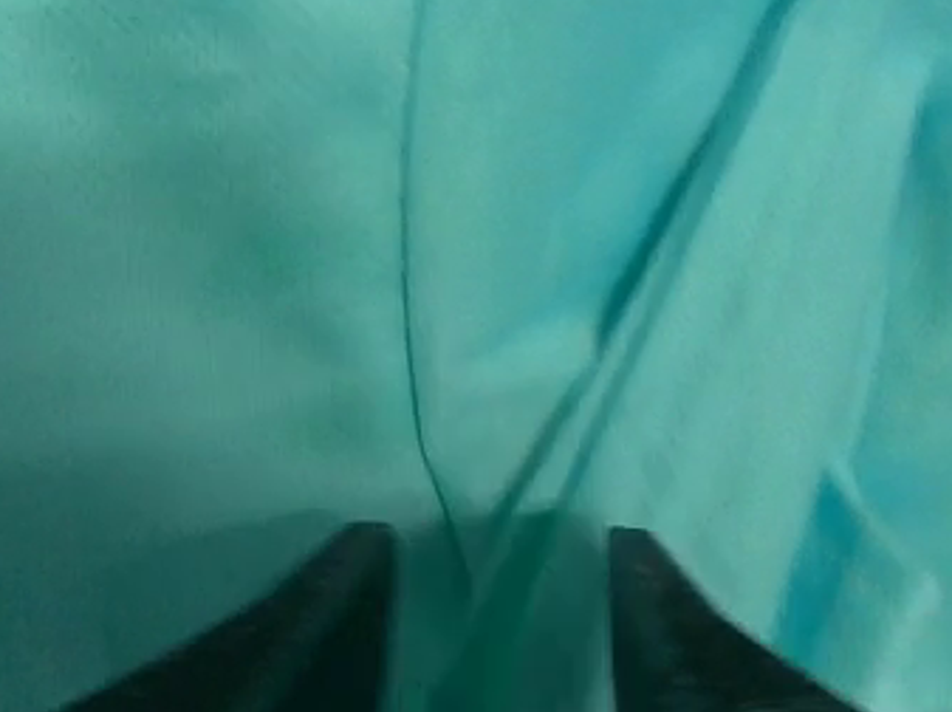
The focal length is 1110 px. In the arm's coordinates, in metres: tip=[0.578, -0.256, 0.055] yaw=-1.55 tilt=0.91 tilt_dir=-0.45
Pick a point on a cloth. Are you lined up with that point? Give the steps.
Cloth: pixel (484, 142)
Where the gripper would land if it went straight down: (459, 538)
Offset right in the image: about 0.002 m
Offset up in the image: about 0.055 m
Image right, in the arm's axes = (cos(yaw), sin(yaw)) = (cos(-1.55), sin(-1.55)) = (0.021, -1.000)
Image up, in the arm's axes = (-sin(yaw), cos(yaw)) = (1.000, 0.021)
Move = offset right * image right + offset up * image up = 0.002 * (0.021, -1.000) + 0.055 * (1.000, 0.021) = (0.055, -0.001) m
Target = tip + move = (0.578, -0.256) + (0.055, -0.001) = (0.633, -0.257) m
Length of the move = sqrt(0.055^2 + (-0.001)^2) = 0.055 m
Lined up (within 0.02 m)? 0.055 >= 0.02, so no
